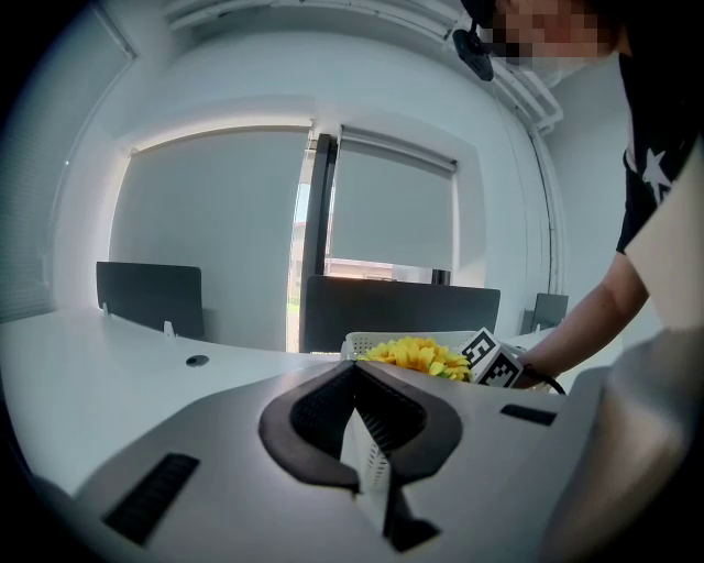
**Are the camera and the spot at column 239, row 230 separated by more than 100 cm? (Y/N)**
N

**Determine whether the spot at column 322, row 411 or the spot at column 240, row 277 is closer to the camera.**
The spot at column 322, row 411

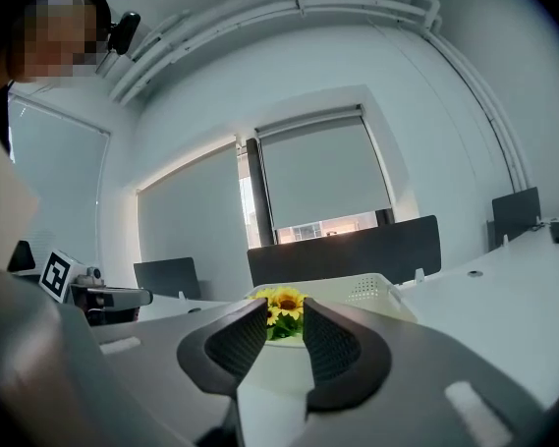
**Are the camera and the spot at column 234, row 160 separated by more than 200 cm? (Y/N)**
N

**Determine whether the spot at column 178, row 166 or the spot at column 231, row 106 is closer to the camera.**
The spot at column 231, row 106

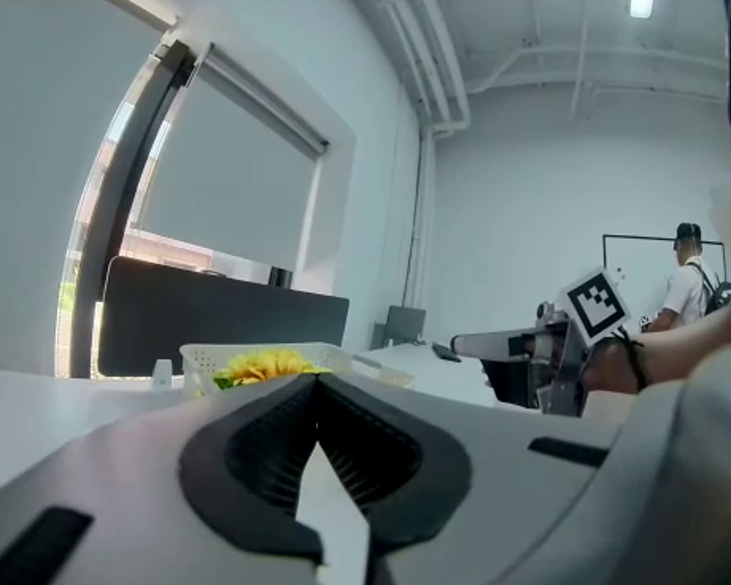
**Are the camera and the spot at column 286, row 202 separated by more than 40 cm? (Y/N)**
Y

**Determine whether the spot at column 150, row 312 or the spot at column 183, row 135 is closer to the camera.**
The spot at column 150, row 312

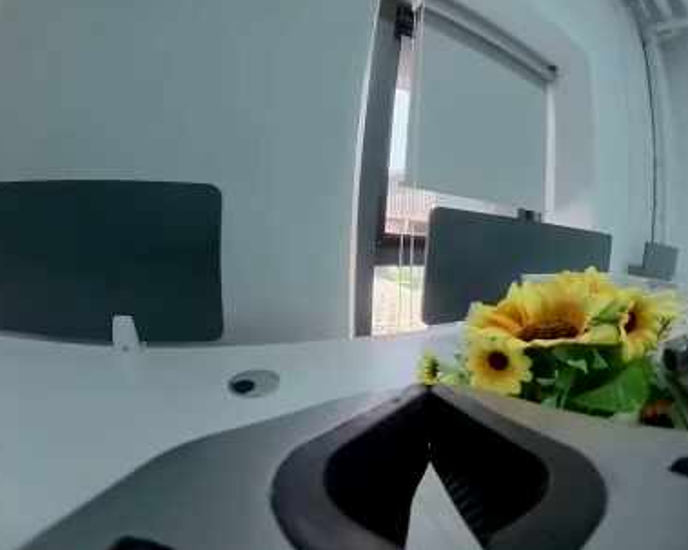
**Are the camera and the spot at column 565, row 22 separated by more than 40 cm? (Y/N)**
Y

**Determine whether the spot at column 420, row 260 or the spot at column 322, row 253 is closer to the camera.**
The spot at column 322, row 253

